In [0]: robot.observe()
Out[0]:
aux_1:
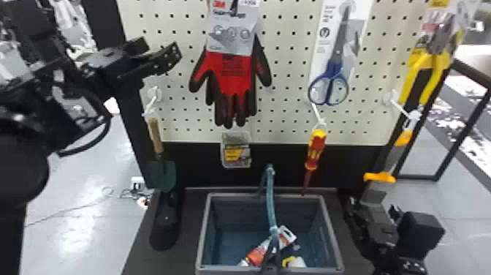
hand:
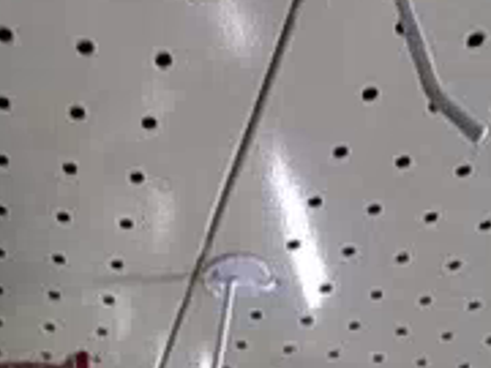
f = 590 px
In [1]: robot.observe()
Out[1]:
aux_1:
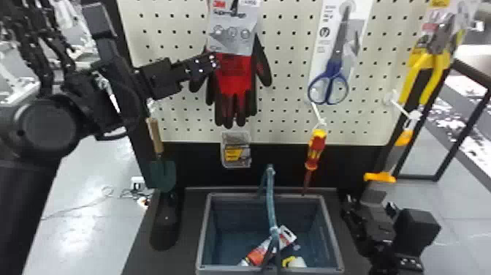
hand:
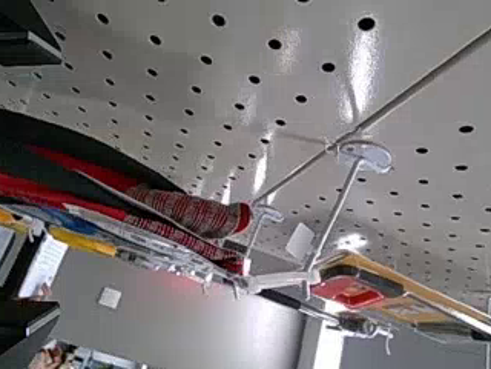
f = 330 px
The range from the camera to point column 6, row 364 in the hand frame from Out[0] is 20.2 cm.
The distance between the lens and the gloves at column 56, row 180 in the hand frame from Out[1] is 12.3 cm.
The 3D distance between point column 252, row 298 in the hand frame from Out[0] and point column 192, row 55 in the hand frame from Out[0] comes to 15.1 cm.
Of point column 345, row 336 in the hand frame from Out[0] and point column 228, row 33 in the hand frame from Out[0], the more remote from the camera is point column 345, row 336 in the hand frame from Out[0].
